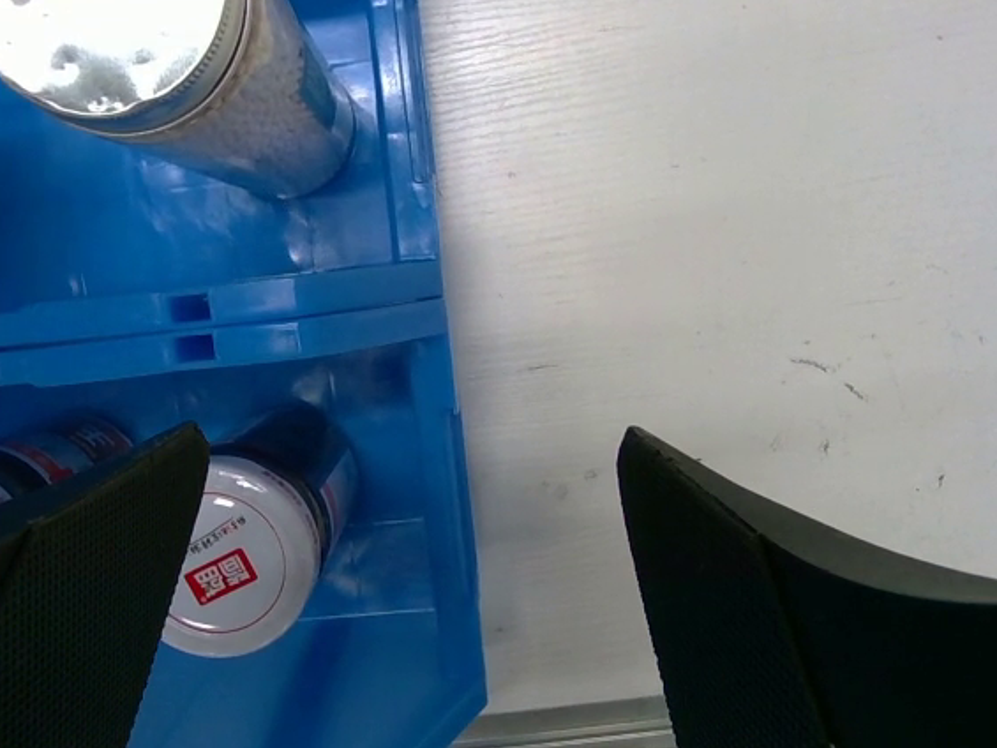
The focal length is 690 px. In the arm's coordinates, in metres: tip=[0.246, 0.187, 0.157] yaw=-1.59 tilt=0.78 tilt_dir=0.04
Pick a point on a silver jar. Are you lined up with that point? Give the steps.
Silver jar: at (154, 39)
Where the gripper would land, going straight down: (440, 386)
Offset right in the image ≈ -0.050 m
Offset up in the image ≈ 0.082 m
Image right, in the arm's axes = (cos(yaw), sin(yaw)) = (cos(-1.59), sin(-1.59)) = (-0.019, -1.000)
Image up, in the arm's axes = (-sin(yaw), cos(yaw)) = (1.000, -0.019)
Move = offset right × image right + offset up × image up = -0.050 × (-0.019, -1.000) + 0.082 × (1.000, -0.019) = (0.083, 0.048) m
Target = tip + move = (0.246, 0.187) + (0.083, 0.048) = (0.329, 0.235) m
Distance to move = √(0.083² + 0.048²) = 0.096 m
Lined up (within 0.02 m)? 0.096 ≥ 0.02, so no
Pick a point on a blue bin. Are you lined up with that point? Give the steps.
Blue bin: at (60, 272)
Where the gripper would land, going straight down: (440, 386)
Offset right in the image ≈ -0.165 m
Offset up in the image ≈ 0.041 m
Image right, in the arm's axes = (cos(yaw), sin(yaw)) = (cos(-1.59), sin(-1.59)) = (-0.019, -1.000)
Image up, in the arm's axes = (-sin(yaw), cos(yaw)) = (1.000, -0.019)
Move = offset right × image right + offset up × image up = -0.165 × (-0.019, -1.000) + 0.041 × (1.000, -0.019) = (0.044, 0.164) m
Target = tip + move = (0.246, 0.187) + (0.044, 0.164) = (0.290, 0.351) m
Distance to move = √(0.044² + 0.164²) = 0.170 m
Lined up (within 0.02 m)? 0.170 ≥ 0.02, so no
